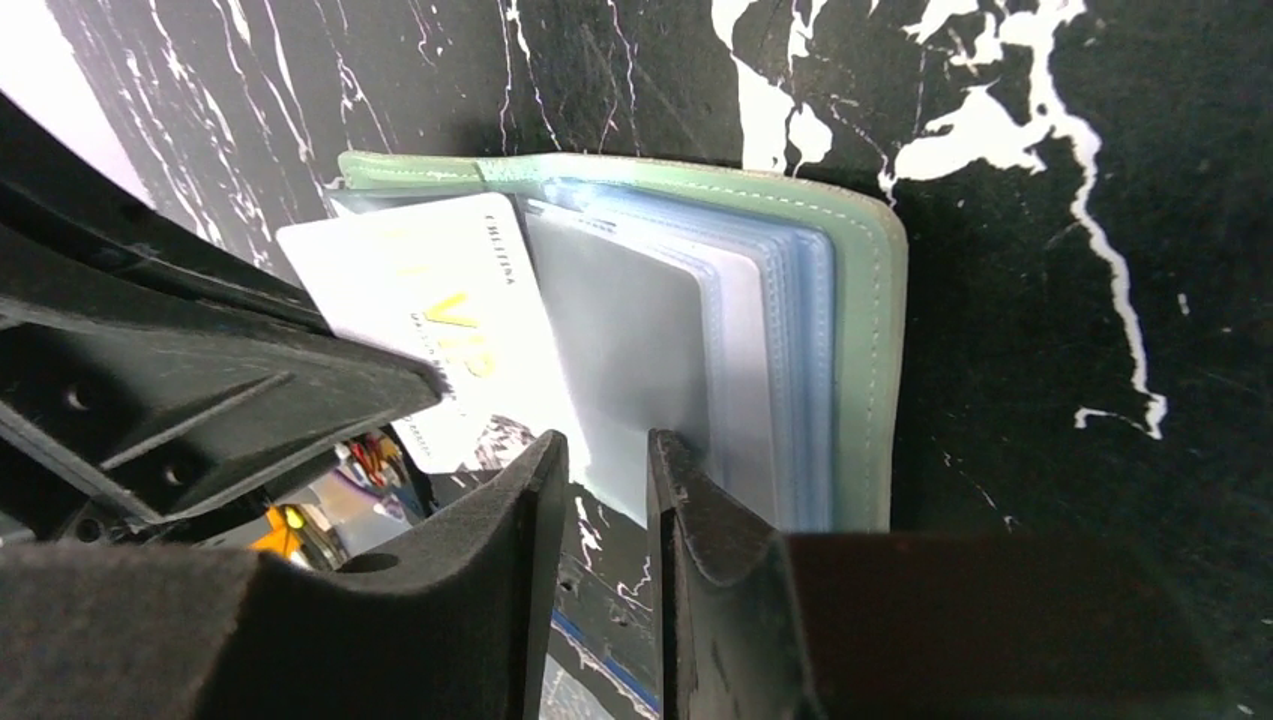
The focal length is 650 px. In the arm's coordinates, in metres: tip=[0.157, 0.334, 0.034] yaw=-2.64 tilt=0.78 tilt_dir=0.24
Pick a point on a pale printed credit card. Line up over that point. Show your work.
Pale printed credit card: pixel (436, 315)
Spot straight below the gripper: (636, 418)
Error right in the image ≈ -0.048 m
Error up in the image ≈ 0.018 m
Image right, in the arm's axes = (cos(yaw), sin(yaw)) = (cos(-2.64), sin(-2.64)) = (-0.877, -0.481)
Image up, in the arm's axes = (-sin(yaw), cos(yaw)) = (0.481, -0.877)
Move = error right × image right + error up × image up = -0.048 × (-0.877, -0.481) + 0.018 × (0.481, -0.877) = (0.051, 0.007) m
New position = tip + move = (0.157, 0.334) + (0.051, 0.007) = (0.208, 0.341) m
Distance to move = √(0.051² + 0.007²) = 0.051 m
Lined up before moving (within 0.02 m)? 0.051 ≥ 0.02, so no
